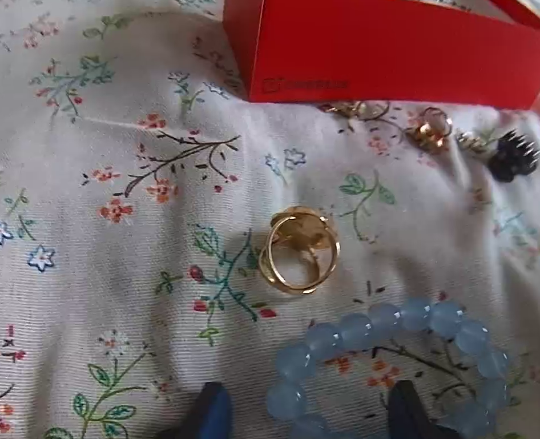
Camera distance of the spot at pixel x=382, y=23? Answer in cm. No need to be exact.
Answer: The camera is 16 cm from the spot at pixel x=382, y=23.
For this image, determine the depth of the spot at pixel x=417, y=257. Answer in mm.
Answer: Somewhere near 146 mm.
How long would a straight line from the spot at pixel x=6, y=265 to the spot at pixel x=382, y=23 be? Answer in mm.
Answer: approx 174 mm
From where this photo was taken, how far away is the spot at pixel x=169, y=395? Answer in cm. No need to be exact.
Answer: 10 cm, roughly.
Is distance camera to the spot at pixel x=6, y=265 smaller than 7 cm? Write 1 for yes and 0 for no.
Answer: 0
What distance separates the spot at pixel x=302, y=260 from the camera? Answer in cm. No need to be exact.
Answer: 14 cm or so.
